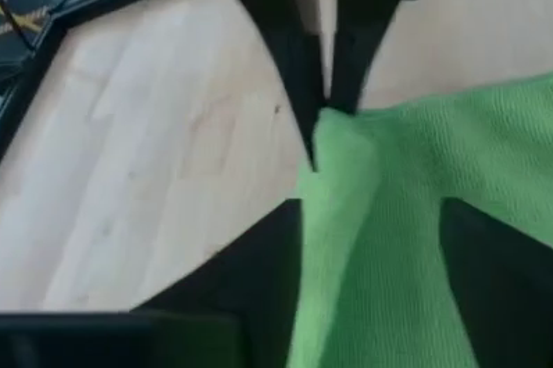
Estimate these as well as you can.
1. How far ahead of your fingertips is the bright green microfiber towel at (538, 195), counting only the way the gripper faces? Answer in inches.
Around 3.2 inches
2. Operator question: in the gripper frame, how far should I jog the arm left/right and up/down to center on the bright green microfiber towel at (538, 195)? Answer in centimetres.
8.0 centimetres right, 3.4 centimetres down
